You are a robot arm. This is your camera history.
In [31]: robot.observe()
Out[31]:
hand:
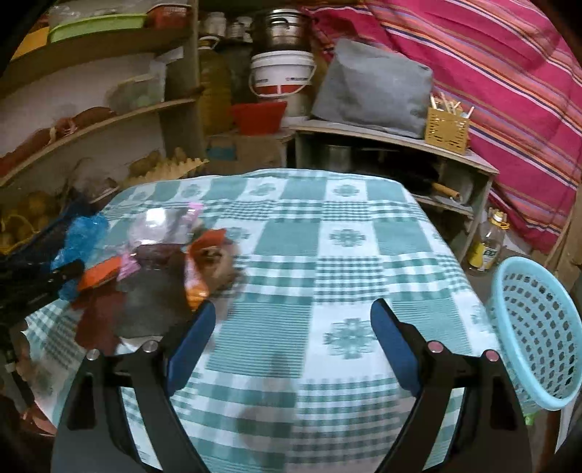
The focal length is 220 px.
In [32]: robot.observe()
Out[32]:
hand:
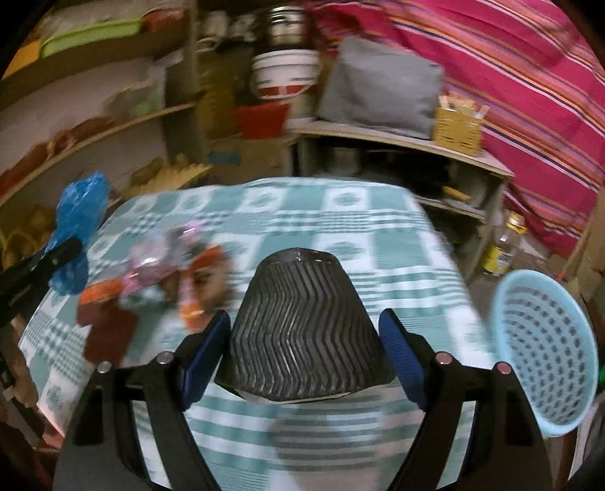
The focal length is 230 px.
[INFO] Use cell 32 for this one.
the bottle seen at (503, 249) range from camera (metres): 0.775
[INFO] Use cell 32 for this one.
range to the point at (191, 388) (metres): 0.063
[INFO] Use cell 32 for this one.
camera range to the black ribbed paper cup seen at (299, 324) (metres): 0.098
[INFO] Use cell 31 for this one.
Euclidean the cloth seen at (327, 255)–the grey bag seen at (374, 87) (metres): 0.707
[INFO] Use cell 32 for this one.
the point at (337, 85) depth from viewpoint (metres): 0.762
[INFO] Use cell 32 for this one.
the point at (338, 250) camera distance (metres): 0.314
